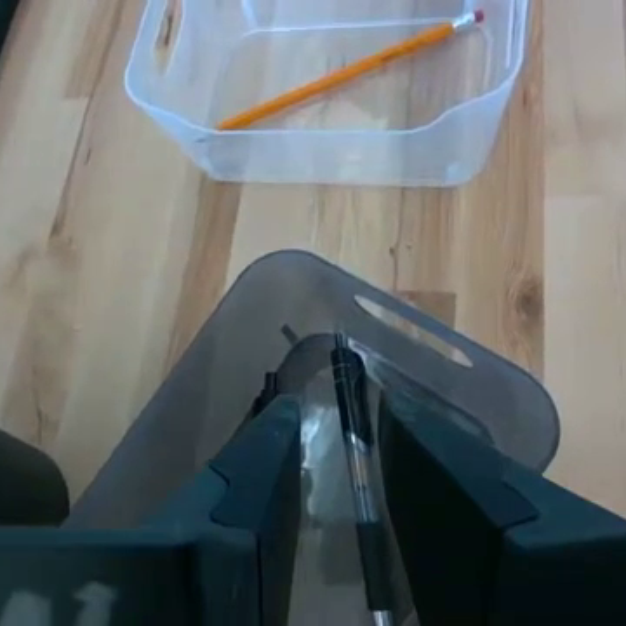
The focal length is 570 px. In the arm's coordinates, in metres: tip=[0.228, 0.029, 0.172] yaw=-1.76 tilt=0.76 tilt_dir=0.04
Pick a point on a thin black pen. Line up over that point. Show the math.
Thin black pen: pixel (352, 456)
Going straight down, the gripper lands at: (388, 497)
Error right in the picture ≈ -0.016 m
Error up in the picture ≈ 0.020 m
Picture right, in the arm's axes = (cos(yaw), sin(yaw)) = (cos(-1.76), sin(-1.76)) = (-0.188, -0.982)
Picture up, in the arm's axes = (-sin(yaw), cos(yaw)) = (0.982, -0.188)
Move = error right × picture right + error up × picture up = -0.016 × (-0.188, -0.982) + 0.020 × (0.982, -0.188) = (0.023, 0.012) m
New position = tip + move = (0.228, 0.029) + (0.023, 0.012) = (0.251, 0.041) m
Distance to move = √(0.023² + 0.012²) = 0.026 m
Already lined up (within 0.02 m)? 0.026 ≥ 0.02, so no
